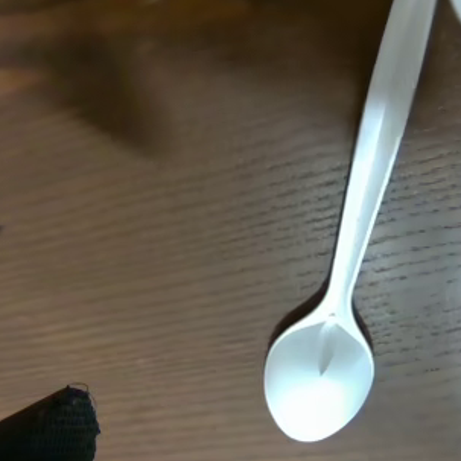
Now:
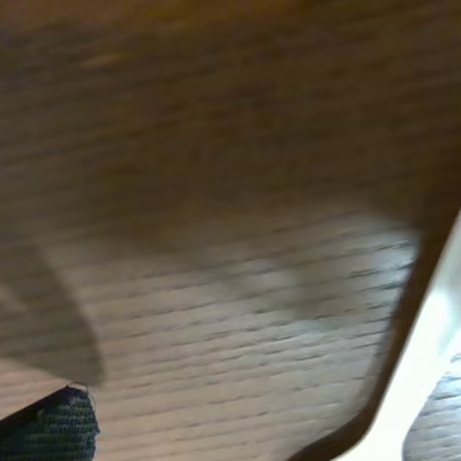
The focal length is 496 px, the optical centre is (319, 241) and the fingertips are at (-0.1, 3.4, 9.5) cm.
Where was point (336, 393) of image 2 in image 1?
[305, 266]
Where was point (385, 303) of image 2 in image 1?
[327, 195]
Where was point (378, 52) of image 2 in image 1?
[299, 29]
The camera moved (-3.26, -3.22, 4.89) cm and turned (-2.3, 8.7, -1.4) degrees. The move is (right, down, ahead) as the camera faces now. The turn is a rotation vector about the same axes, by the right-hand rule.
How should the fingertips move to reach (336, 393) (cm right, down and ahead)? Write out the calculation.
Match in image 1: (305, 266)
Lens distortion: small
Without the rotation = (305, 266) rotated by (2.3, -8.7, 1.4) degrees = (228, 245)
Disparity in y = 245 - 393 = -148 px
Pixels from centre = 245 - 241 = 4 px
Depth = (focal length * move down - pixels from centre * move ahead) / disparity = (496 * (-3.22) - 4 * 4.89) / (-148) = (-1597.12 - 19.56) / (-148) = -1616.68 / (-148) = 10.9 cm
Right of the camera = (x - centre x) * depth / focal length = (336 - 319) * 10.9 / 496 = 0.4 cm
Down from the camera = (y - centre y) * depth / focal length = (393 - 241) * 10.9 / 496 = 3.3 cm
Offset = (right, down, depth) - fingertips = (0.4, 3.3, 10.9) - (-0.1, 3.4, 9.5) = (0.5, -0.1, 1.4) cm
Would closing now pinch that exact spot? maybe
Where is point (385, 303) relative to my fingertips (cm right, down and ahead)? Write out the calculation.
Match in image 1: (327, 195)
Lens distortion: small
Without the rotation = (327, 195) rotated by (2.3, -8.7, 1.4) degrees = (253, 174)
Disparity in x = 253 - 385 = -132 px
Pixels from centre = 253 - 319 = -66 px
Depth = (focal length * move right - pixels from centre * move ahead) / disparity = (496 * (-3.26) - (-66) * 4.89) / (-132) = (-1616.96 - (-322.74)) / (-132) = -1294.22 / (-132) = 9.8 cm
Right of the camera = (x - centre x) * depth / focal length = (385 - 319) * 9.8 / 496 = 1.3 cm
Down from the camera = (y - centre y) * depth / focal length = (303 - 241) * 9.8 / 496 = 1.2 cm
Offset = (right, down, depth) - fingertips = (1.3, 1.2, 9.8) - (-0.1, 3.4, 9.5) = (1.4, -2.2, 0.3) cm
Would closing now pinch that exact spot? maybe
